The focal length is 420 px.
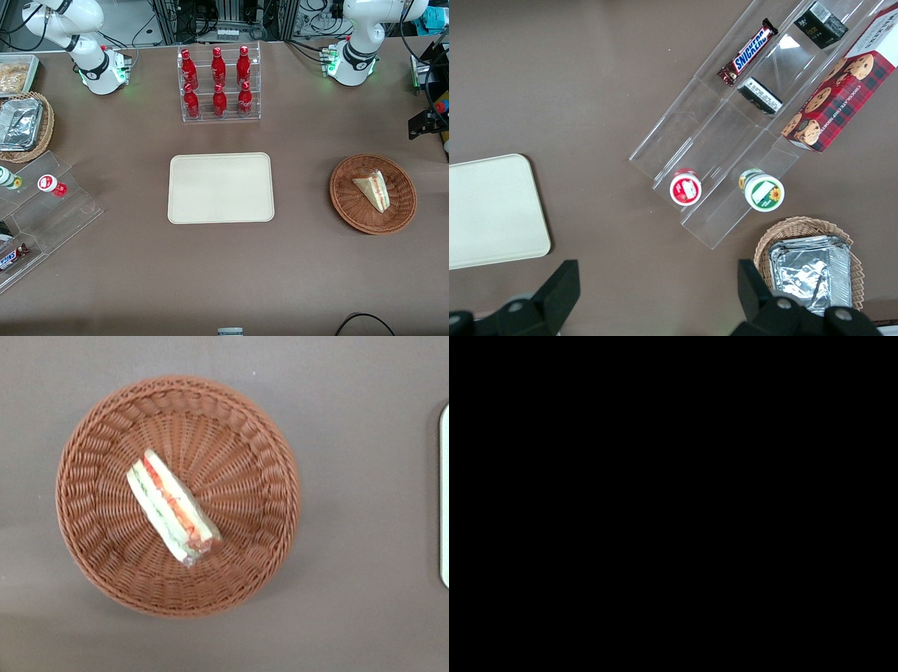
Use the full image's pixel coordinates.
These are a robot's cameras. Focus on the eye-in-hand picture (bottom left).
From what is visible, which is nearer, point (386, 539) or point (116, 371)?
point (116, 371)

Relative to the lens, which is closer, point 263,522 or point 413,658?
point 263,522

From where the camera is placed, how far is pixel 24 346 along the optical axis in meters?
0.53

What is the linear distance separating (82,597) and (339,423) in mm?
416

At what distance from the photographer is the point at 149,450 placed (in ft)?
1.73

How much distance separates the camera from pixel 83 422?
489mm

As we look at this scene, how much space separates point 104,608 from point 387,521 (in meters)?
0.41

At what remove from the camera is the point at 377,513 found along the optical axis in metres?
0.57

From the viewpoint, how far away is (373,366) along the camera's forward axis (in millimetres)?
545

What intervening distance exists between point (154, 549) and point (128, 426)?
6.30 inches

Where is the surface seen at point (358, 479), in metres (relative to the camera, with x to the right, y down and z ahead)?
(0.175, -0.031, 0.566)

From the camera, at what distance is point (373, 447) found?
22.07 inches

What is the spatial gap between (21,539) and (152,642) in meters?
0.23

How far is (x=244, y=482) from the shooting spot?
0.55 meters

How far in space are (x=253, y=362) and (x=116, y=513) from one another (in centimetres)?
25.6

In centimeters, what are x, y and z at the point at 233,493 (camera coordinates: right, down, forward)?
(1.1, -1.2, 55.1)

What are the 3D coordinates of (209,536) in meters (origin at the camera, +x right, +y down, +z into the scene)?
(-0.016, 0.035, 0.447)

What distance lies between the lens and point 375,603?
0.59 m

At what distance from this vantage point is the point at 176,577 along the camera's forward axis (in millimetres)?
566

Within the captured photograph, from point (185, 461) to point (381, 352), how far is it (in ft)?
0.90
